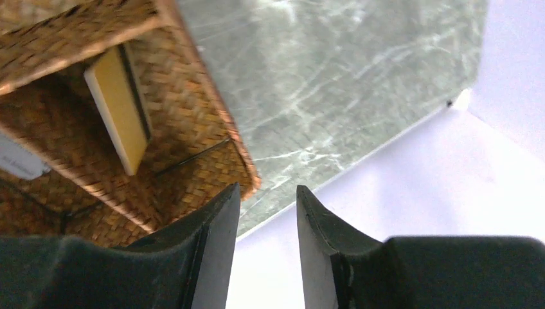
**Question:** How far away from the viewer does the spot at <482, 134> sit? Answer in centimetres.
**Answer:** Approximately 41 centimetres.

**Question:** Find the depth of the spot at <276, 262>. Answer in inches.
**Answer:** Approximately 17 inches.

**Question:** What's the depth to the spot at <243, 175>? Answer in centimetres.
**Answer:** Approximately 25 centimetres.

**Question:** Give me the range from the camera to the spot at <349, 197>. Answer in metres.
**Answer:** Approximately 0.45 metres.

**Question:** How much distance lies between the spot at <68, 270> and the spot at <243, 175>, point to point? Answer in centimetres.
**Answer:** Approximately 21 centimetres.

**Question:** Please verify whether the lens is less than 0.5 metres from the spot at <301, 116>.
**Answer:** Yes.

